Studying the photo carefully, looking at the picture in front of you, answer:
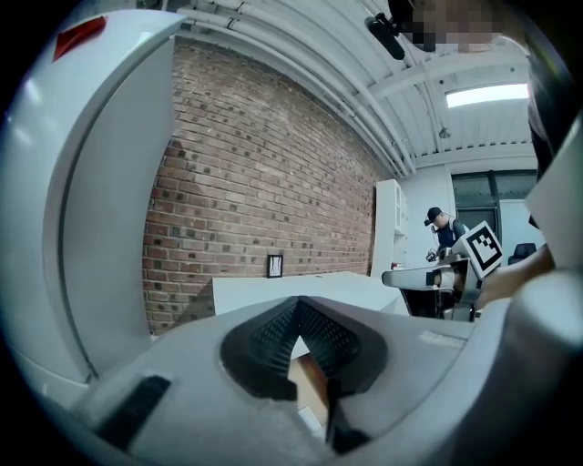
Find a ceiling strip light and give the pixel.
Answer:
[488,94]

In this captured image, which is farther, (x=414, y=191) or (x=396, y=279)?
(x=414, y=191)

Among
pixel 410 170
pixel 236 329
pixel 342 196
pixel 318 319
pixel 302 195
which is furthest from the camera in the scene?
pixel 410 170

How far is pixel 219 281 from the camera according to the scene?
0.648m

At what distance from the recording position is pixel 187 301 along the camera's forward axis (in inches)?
23.02

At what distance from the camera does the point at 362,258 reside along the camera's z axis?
1606 millimetres

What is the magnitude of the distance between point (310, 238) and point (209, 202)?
0.751 meters

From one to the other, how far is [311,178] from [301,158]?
0.186 meters

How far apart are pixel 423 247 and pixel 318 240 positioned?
2.233 meters

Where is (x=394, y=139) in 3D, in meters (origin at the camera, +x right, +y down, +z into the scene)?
(1.408, -1.306, 1.510)

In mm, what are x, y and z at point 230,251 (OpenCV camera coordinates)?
(-380, 124, 742)

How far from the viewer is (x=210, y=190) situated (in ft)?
2.193

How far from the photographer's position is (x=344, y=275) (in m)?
1.185

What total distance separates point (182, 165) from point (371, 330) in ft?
3.003

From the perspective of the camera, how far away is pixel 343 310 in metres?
0.074

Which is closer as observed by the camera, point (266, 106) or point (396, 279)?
point (396, 279)

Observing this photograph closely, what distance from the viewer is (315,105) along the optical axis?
3.722ft

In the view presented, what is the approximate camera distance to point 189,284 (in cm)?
59.9
